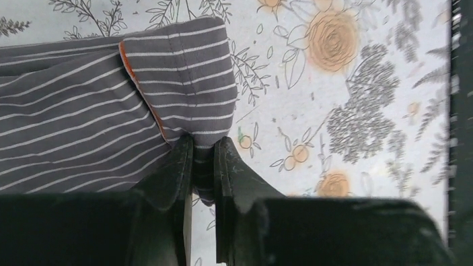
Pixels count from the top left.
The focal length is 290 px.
Taken left-right from the claw, the grey striped underwear at [59, 117] is located 69 mm left.
The distance between the camera and the grey striped underwear at [59, 117] comes out to 134 mm.
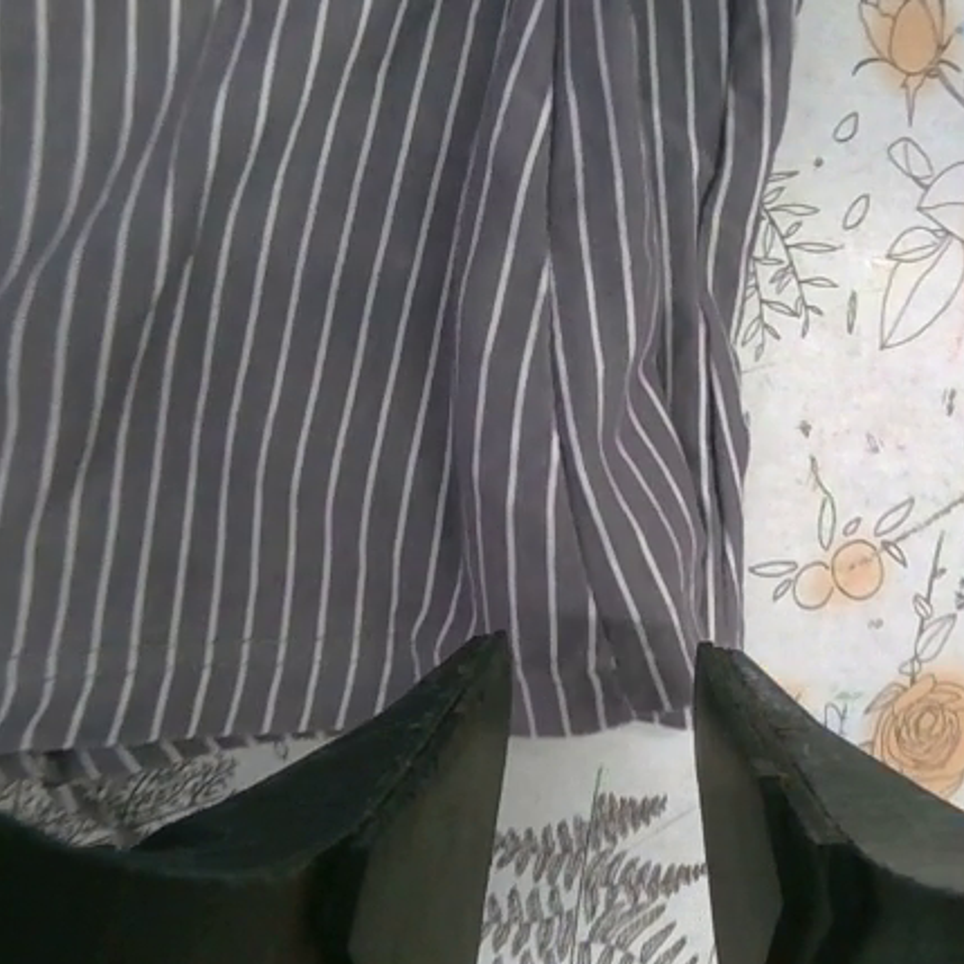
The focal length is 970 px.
Taken left-right from the claw, the grey striped underwear at [198, 369] is located 71 mm left.
The distance between the camera and the grey striped underwear at [198, 369] comes out to 172 mm.
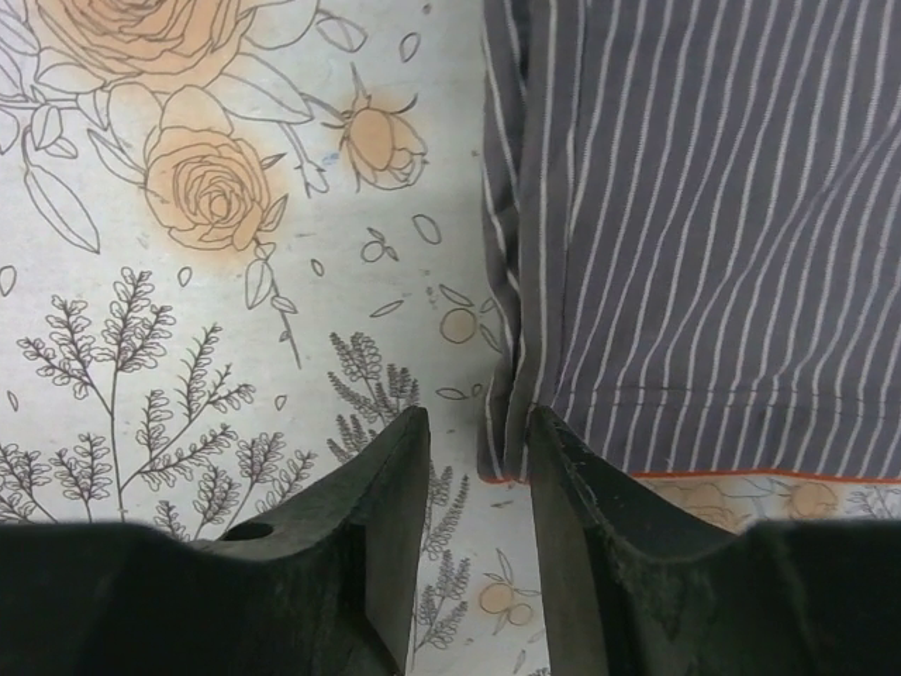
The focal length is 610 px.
Taken left-right from the claw, the grey striped underwear at [779, 165] is located 78 mm right.
The distance between the camera and the grey striped underwear at [779, 165] comes out to 156 mm.
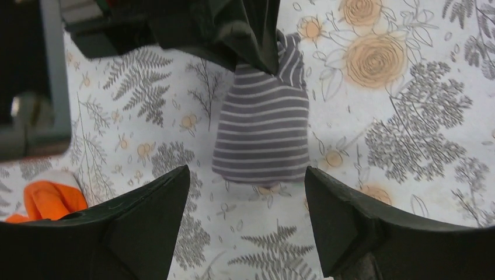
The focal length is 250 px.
Taken left-right from the claw, the grey striped underwear at [260, 151] is located 11 mm right.
The distance between the camera and the grey striped underwear at [260, 151] comes out to 180 mm.
